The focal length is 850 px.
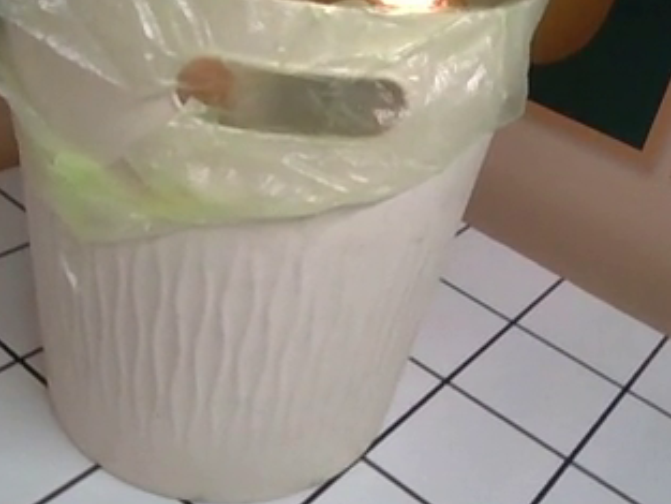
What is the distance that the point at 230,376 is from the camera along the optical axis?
402 mm

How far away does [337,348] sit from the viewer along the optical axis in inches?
15.96

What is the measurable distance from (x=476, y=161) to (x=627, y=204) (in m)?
0.399

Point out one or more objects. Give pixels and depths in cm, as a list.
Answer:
- liner [37,52]: 31.1 cm

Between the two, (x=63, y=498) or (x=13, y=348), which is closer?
(x=63, y=498)

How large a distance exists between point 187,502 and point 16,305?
0.201 meters

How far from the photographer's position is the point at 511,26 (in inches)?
13.31

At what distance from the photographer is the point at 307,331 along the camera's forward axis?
1.279 ft

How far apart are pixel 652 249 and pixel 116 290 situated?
0.522m

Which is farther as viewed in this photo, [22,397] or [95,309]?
[22,397]

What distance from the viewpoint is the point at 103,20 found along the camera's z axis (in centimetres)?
29.5

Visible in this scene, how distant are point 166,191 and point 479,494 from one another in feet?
0.972

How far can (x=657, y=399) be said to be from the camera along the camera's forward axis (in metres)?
0.618

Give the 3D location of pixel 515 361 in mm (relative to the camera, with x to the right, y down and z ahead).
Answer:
(136, 82, 629)

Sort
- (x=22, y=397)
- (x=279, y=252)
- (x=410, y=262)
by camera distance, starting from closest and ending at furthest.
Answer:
(x=279, y=252) < (x=410, y=262) < (x=22, y=397)

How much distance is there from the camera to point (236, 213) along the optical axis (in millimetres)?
333

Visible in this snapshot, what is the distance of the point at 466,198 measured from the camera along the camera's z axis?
0.405 metres

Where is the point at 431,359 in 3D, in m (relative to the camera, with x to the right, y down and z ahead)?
(0.071, 0.078, 0.614)
